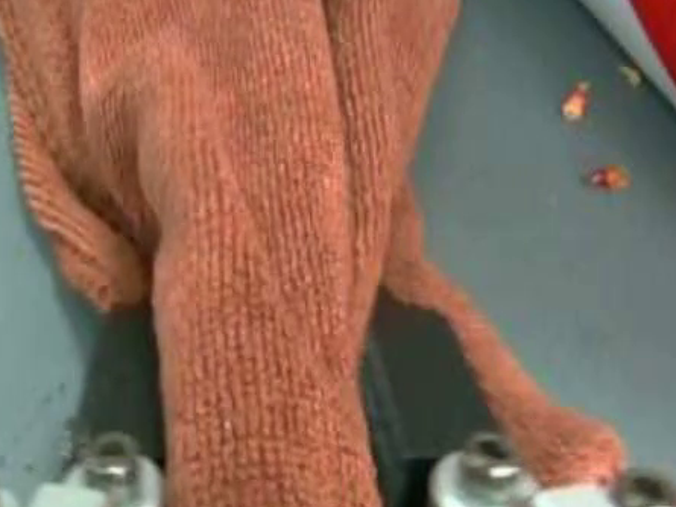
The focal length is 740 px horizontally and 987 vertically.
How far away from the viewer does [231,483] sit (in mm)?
84

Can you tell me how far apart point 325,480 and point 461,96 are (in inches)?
3.84

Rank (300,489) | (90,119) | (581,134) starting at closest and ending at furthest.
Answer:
(300,489) < (90,119) < (581,134)

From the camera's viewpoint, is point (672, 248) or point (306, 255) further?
point (672, 248)

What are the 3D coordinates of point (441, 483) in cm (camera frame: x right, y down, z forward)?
(1.1, 2.0, 8.8)

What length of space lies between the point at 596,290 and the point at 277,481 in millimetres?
85

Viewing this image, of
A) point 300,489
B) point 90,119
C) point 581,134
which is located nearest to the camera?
point 300,489

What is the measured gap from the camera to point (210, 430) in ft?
0.287

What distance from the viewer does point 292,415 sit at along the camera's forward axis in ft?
0.292

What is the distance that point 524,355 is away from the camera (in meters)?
0.141

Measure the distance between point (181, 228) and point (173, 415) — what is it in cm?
2.1

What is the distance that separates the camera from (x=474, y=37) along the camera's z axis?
17.7cm

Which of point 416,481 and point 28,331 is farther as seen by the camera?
point 28,331

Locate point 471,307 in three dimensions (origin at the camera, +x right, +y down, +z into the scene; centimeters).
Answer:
(2.3, 0.8, 14.1)

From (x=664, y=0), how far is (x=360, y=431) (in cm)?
9.4

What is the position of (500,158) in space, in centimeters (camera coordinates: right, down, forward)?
(3.2, -1.4, 16.2)

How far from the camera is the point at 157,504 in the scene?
0.271ft

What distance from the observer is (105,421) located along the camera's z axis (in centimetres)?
9.1

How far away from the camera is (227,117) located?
0.111 m

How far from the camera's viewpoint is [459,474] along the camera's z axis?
0.089 meters

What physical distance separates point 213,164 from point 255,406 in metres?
0.029

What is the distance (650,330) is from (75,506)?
0.110 meters

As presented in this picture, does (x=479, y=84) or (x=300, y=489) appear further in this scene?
(x=479, y=84)
